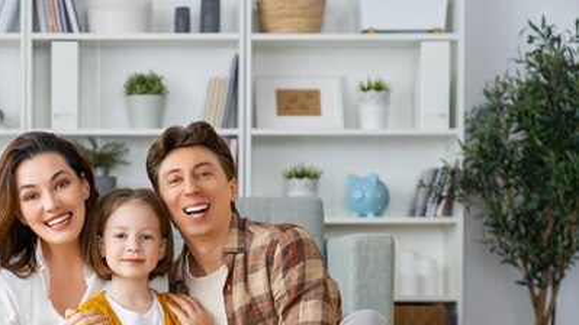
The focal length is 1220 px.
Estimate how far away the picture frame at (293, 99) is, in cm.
495.3
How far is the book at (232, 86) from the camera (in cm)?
483.2
